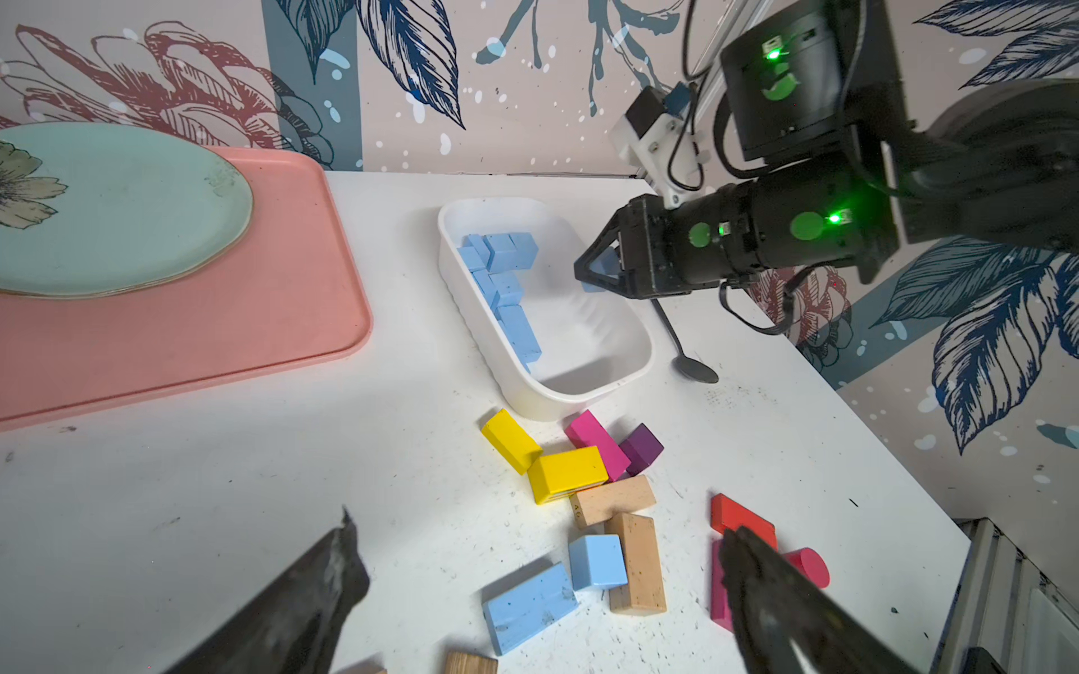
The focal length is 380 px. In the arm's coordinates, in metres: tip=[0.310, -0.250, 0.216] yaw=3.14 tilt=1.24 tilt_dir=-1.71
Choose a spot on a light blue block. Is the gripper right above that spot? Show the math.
Light blue block: at (526, 609)
Spot straight below the gripper: (420, 638)
Gap right in the image: about 0.064 m
Gap up in the image: about 0.015 m
Image right, in the arm's axes = (cos(yaw), sin(yaw)) = (cos(3.14), sin(3.14)) = (-1.000, 0.002)
Image up, in the arm's axes = (-sin(yaw), cos(yaw)) = (-0.002, -1.000)
Move = gap right * image right + gap up * image up = 0.064 * (-1.000, 0.002) + 0.015 * (-0.002, -1.000) = (-0.064, -0.015) m
New position = tip + move = (0.310, -0.250) + (-0.064, -0.015) = (0.246, -0.265) m
Distance to move = sqrt((-0.064)^2 + (-0.015)^2) = 0.066 m
Lined up (within 0.02 m)? 0.066 >= 0.02, so no
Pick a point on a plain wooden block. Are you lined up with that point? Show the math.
Plain wooden block: at (638, 597)
Spot straight below the gripper: (420, 638)
Gap right in the image: about 0.142 m
Gap up in the image: about 0.023 m
Image right, in the arm's axes = (cos(yaw), sin(yaw)) = (cos(3.14), sin(3.14)) = (-1.000, 0.002)
Image up, in the arm's axes = (-sin(yaw), cos(yaw)) = (-0.002, -1.000)
Move = gap right * image right + gap up * image up = 0.142 * (-1.000, 0.002) + 0.023 * (-0.002, -1.000) = (-0.142, -0.023) m
New position = tip + move = (0.310, -0.250) + (-0.142, -0.023) = (0.168, -0.273) m
Distance to move = sqrt((-0.142)^2 + (-0.023)^2) = 0.144 m
Lined up (within 0.02 m)? 0.144 >= 0.02, so no
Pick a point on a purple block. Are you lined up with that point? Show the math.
Purple block: at (642, 447)
Spot straight below the gripper: (420, 638)
Gap right in the image: about 0.169 m
Gap up in the image: about 0.133 m
Image right, in the arm's axes = (cos(yaw), sin(yaw)) = (cos(3.14), sin(3.14)) = (-1.000, 0.002)
Image up, in the arm's axes = (-sin(yaw), cos(yaw)) = (-0.002, -1.000)
Move = gap right * image right + gap up * image up = 0.169 * (-1.000, 0.002) + 0.133 * (-0.002, -1.000) = (-0.169, -0.133) m
New position = tip + move = (0.310, -0.250) + (-0.169, -0.133) = (0.141, -0.383) m
Distance to move = sqrt((-0.169)^2 + (-0.133)^2) = 0.215 m
Lined up (within 0.02 m)? 0.215 >= 0.02, so no
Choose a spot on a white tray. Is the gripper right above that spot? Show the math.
White tray: at (593, 338)
Spot straight below the gripper: (420, 638)
Gap right in the image: about 0.145 m
Gap up in the image: about 0.266 m
Image right, in the arm's axes = (cos(yaw), sin(yaw)) = (cos(3.14), sin(3.14)) = (-1.000, 0.002)
Image up, in the arm's axes = (-sin(yaw), cos(yaw)) = (-0.002, -1.000)
Move = gap right * image right + gap up * image up = 0.145 * (-1.000, 0.002) + 0.266 * (-0.002, -1.000) = (-0.146, -0.266) m
New position = tip + move = (0.310, -0.250) + (-0.146, -0.266) = (0.164, -0.516) m
Distance to move = sqrt((-0.146)^2 + (-0.266)^2) = 0.303 m
Lined up (within 0.02 m)? 0.303 >= 0.02, so no
